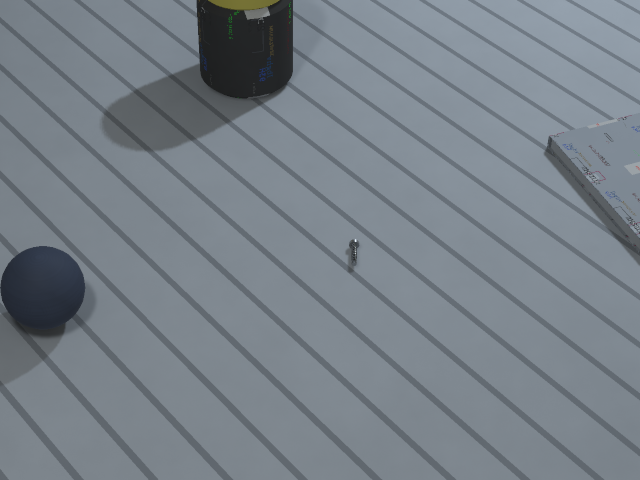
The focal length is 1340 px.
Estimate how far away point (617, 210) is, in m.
1.010
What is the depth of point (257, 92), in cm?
112.1
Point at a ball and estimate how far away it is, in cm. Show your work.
Pixel: (42, 287)
Edges: (42, 246), (42, 328)
Size in pixels = 328 - 246 = 82 px
True size ≈ 5.5 cm
Depth = focal length × true size / size in pixels = 1340 × 5.5 / 82 = 89.9 cm
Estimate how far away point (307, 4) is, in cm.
124.3
